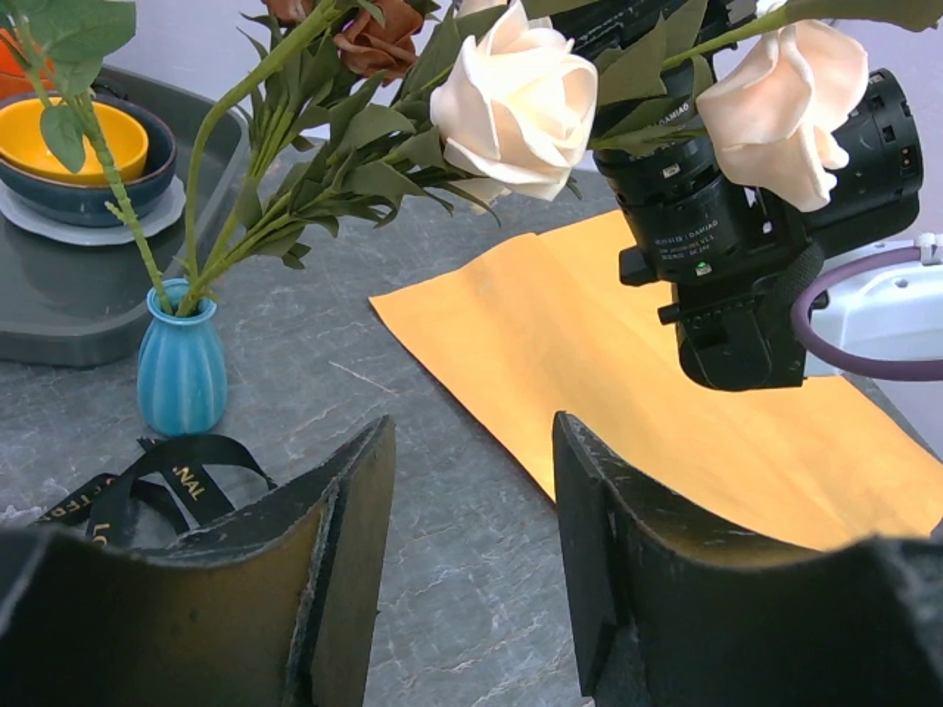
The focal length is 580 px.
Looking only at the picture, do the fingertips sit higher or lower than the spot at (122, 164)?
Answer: The fingertips are lower in the picture.
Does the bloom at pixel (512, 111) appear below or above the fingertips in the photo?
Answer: The bloom at pixel (512, 111) appears above the fingertips in the photo.
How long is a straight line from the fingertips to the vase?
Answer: Approximately 29 centimetres.
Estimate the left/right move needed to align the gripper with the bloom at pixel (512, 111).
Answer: From here, 1 centimetre to the right.
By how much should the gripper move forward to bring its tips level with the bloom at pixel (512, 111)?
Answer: Roughly 5 centimetres.
